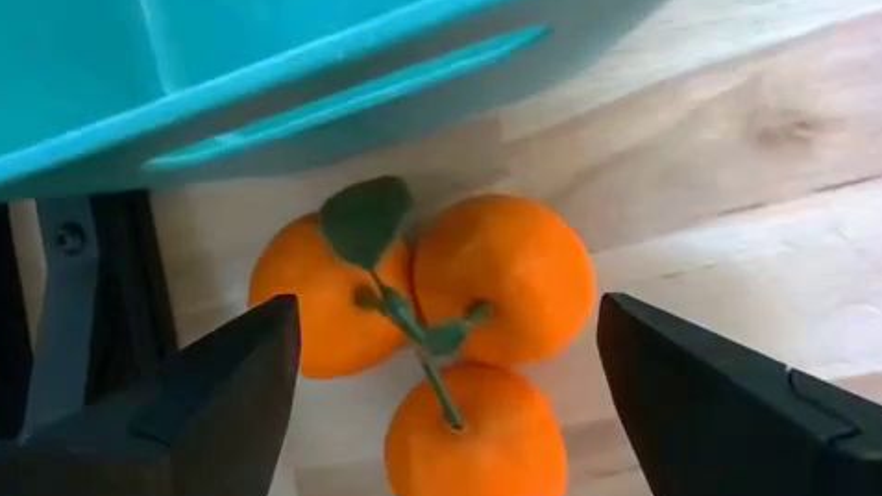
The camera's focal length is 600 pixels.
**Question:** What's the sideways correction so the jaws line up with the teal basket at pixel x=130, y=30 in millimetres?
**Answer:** left: 92

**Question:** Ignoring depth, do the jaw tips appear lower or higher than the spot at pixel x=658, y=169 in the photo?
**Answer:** lower

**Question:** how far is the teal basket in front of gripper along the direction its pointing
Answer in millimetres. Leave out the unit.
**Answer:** 93

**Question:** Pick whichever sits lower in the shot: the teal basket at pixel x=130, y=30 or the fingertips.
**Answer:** the fingertips

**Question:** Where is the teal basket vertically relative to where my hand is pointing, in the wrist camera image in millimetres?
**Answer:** up: 45

